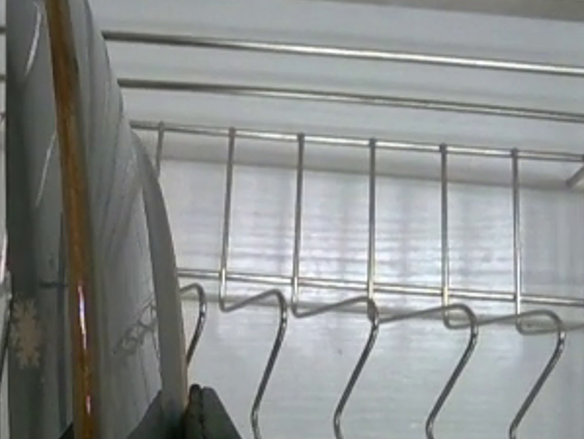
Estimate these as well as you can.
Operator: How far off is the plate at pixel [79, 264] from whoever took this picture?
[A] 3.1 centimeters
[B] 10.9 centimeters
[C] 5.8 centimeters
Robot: B
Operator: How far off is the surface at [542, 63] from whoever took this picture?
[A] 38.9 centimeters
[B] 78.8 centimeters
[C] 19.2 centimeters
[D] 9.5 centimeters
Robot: A
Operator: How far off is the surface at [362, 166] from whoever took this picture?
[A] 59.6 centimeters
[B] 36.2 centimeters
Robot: B
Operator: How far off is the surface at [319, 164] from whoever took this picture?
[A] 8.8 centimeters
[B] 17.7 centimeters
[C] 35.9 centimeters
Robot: C
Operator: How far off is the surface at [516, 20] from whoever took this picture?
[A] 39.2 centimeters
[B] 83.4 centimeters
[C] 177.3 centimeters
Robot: A
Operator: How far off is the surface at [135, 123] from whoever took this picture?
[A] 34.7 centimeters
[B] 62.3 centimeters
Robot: A
